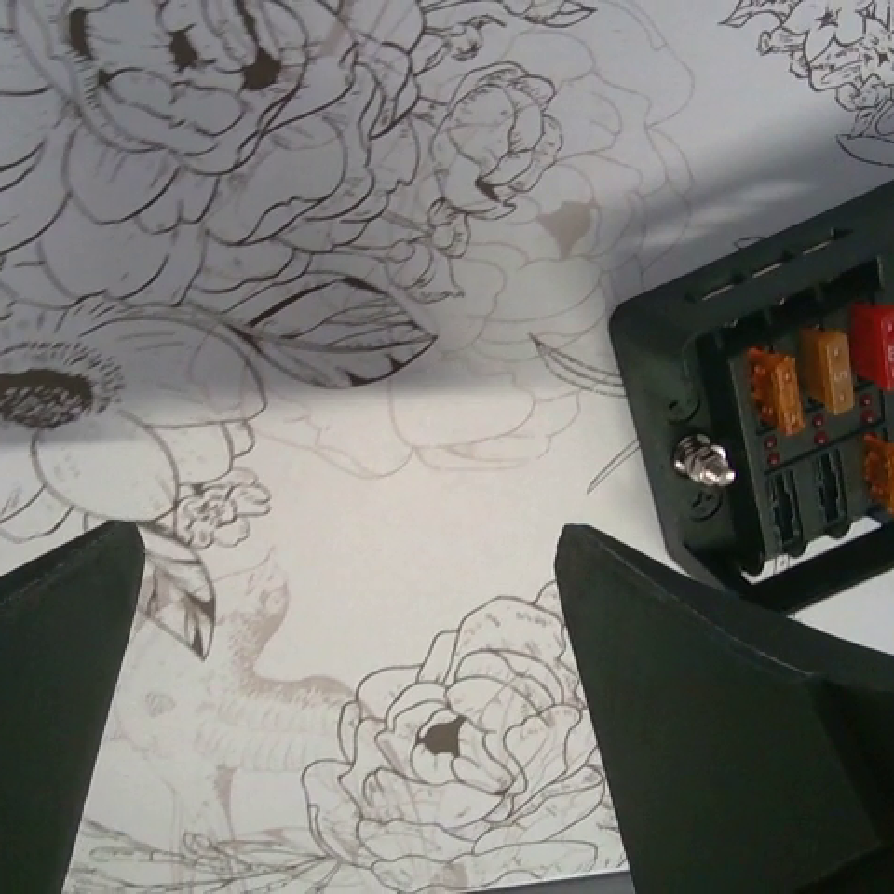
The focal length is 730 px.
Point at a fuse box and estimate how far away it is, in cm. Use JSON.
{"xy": [785, 371], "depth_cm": 15.8}
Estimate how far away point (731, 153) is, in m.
0.171
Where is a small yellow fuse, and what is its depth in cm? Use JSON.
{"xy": [826, 371], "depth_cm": 16.0}
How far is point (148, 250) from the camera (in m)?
0.160
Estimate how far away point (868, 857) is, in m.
0.061
